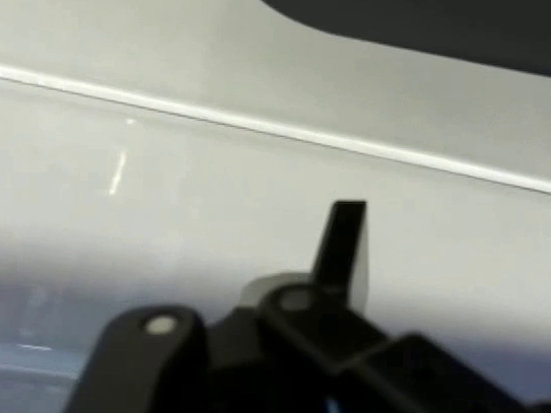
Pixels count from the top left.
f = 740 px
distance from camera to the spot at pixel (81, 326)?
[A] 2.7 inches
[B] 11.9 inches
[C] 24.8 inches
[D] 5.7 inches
[B] 11.9 inches
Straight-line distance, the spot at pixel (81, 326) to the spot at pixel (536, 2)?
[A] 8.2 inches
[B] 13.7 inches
[A] 8.2 inches
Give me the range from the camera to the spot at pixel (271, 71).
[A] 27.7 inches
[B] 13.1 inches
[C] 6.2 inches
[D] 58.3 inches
[B] 13.1 inches
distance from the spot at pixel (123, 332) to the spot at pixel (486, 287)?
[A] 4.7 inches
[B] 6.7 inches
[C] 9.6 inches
[C] 9.6 inches
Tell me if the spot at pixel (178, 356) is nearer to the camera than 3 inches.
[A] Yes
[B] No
[B] No
